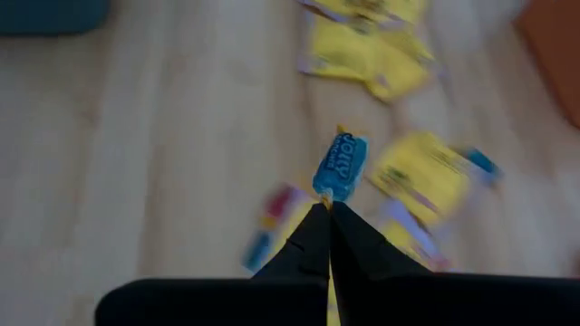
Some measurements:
Answer this for the image: the wooden worktop at (163,136) closer to the camera than the small blue wrapped candy at (340,167)?
[A] Yes [B] No
-> B
Answer this for the image: pixel (291,54) closer to the camera than pixel (115,104)?
[A] No [B] Yes
-> A
Answer this for the image: pixel (378,64) closer to the camera than pixel (106,164)?
[A] No [B] Yes
-> A
Answer this for the image: pixel (469,159) closer to the camera than pixel (400,227)?
[A] No [B] Yes
-> A
Tell me if pixel (211,123) is beyond 24 inches from the camera.
[A] Yes [B] No
-> B
I need the actual distance from the small blue wrapped candy at (340,167) to the wooden worktop at (163,136), not the on-screen one.
[A] 11.5 inches [B] 19.6 inches [C] 33.3 inches [D] 6.8 inches
-> D
